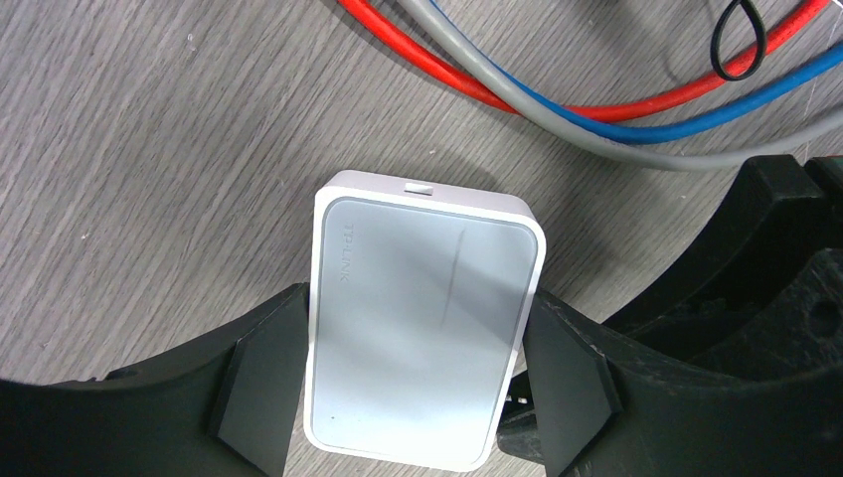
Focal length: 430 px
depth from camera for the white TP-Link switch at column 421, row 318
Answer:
13.8 cm.
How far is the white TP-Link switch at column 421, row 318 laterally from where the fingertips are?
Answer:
Right 0.3 cm.
